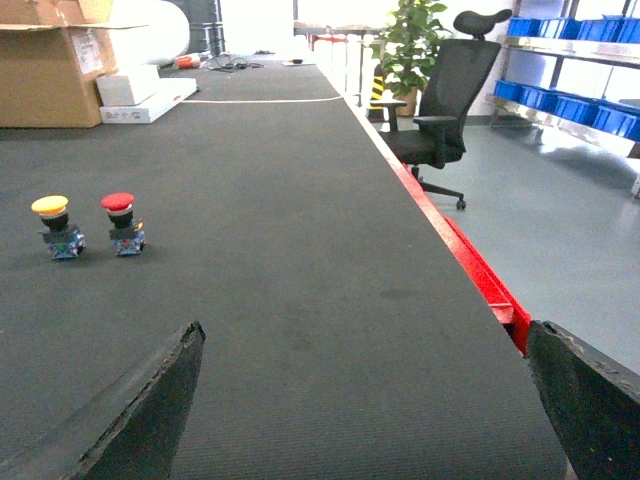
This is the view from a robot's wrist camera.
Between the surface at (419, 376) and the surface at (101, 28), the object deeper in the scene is the surface at (101, 28).
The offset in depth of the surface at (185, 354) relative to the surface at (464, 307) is -37.0 cm.
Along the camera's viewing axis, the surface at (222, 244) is 57.5 cm out.
